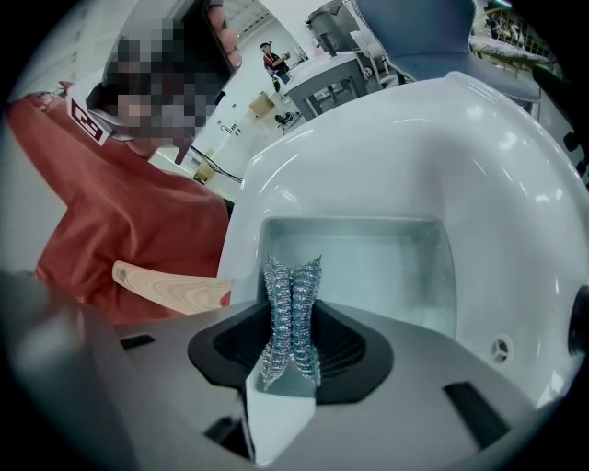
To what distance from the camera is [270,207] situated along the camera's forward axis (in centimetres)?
16.7

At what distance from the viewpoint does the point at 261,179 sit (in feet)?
0.63

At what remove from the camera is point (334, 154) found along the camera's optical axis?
0.498ft

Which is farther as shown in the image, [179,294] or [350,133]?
[350,133]

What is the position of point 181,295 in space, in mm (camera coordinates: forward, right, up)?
(97, -100, -54)

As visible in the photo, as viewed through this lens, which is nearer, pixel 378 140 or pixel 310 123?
pixel 378 140

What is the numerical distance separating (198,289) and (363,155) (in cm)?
21.5

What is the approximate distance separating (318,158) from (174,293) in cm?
21.2

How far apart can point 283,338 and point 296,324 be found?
1.3cm

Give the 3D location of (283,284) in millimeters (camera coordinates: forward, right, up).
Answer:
(89, -8, -33)

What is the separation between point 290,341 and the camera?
0.08 metres

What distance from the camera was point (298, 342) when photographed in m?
0.08

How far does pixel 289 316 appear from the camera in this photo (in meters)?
0.08

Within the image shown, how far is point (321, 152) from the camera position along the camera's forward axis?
160 millimetres

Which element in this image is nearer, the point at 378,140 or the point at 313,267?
the point at 313,267

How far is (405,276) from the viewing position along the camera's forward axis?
9.5 centimetres

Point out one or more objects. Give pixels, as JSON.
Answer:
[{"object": "square pan", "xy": [369, 262]}, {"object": "shiny wire scrubber", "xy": [296, 293]}]

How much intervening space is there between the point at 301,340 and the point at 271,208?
138mm
